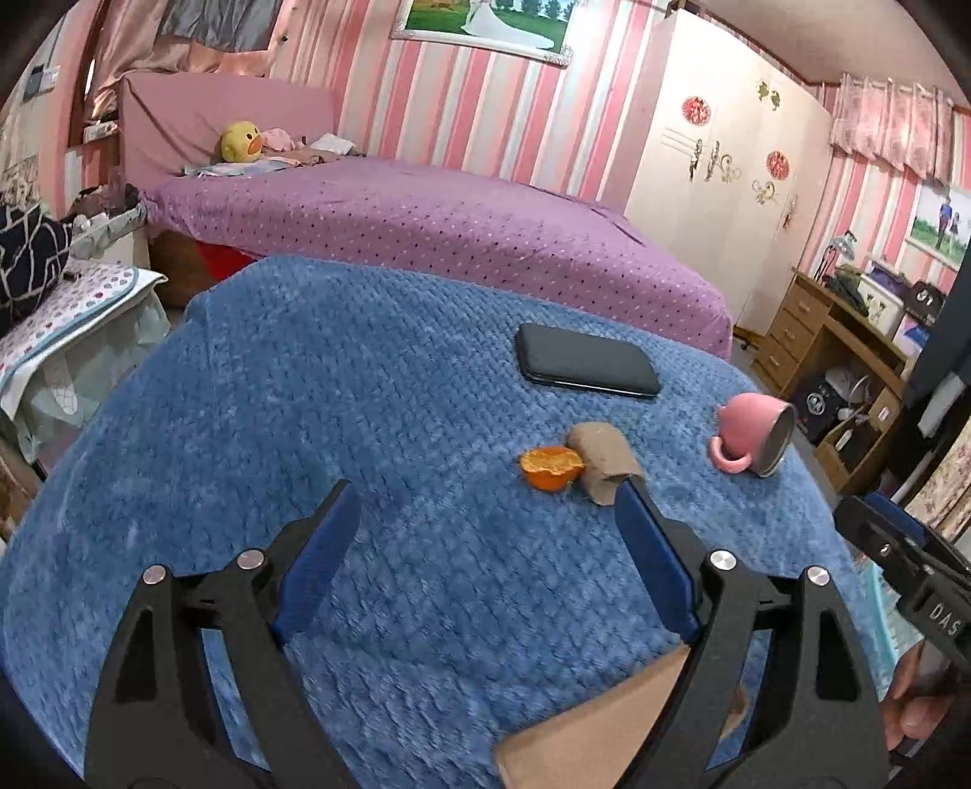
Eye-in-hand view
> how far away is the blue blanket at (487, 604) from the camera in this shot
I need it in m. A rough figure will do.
The camera is 0.17 meters from the blue blanket at (487, 604).
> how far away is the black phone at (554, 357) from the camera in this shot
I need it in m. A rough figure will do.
The camera is 0.35 meters from the black phone at (554, 357).
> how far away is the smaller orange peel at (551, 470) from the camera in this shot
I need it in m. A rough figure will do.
The camera is 0.24 meters from the smaller orange peel at (551, 470).
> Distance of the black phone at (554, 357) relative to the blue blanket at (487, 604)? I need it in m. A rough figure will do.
Roughly 0.24 meters.
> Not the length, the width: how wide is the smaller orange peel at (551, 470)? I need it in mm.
39 millimeters or so.
